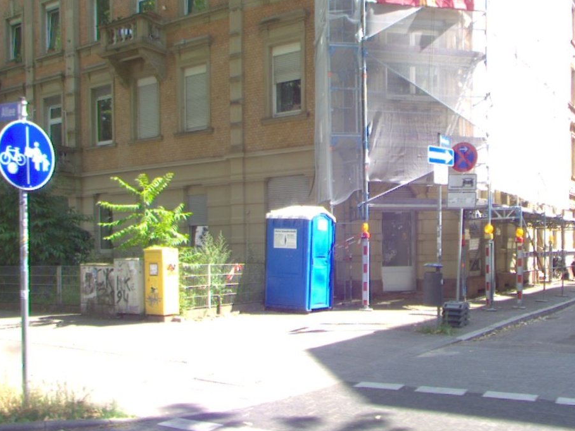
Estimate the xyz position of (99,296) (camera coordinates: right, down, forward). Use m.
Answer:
(-3.82, 1.59, 12.86)

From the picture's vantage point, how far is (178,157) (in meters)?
20.7

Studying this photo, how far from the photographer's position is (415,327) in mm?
11595

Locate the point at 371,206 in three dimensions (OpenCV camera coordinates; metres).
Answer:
(1.97, -0.20, 14.37)

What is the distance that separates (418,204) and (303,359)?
729 cm

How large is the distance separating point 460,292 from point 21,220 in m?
11.6

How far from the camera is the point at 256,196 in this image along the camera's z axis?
61.1 ft

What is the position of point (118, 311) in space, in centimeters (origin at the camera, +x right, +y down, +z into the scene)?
(-324, 180, 1220)

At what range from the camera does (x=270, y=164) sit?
722 inches

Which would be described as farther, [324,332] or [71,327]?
[71,327]

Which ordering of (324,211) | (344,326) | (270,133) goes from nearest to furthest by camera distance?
(344,326), (324,211), (270,133)

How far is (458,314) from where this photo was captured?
37.9 ft

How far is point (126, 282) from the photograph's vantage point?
476 inches

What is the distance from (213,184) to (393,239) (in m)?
5.96

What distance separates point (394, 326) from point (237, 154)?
9.00 metres

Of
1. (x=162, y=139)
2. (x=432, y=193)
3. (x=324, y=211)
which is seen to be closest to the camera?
(x=324, y=211)

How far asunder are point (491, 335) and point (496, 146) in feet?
22.0

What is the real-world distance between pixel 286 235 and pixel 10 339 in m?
5.75

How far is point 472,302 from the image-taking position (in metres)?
16.7

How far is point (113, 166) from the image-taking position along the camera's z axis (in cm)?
2258

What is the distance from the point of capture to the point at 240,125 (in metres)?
18.9

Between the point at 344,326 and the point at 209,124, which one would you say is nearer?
the point at 344,326

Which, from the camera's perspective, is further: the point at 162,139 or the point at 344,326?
the point at 162,139
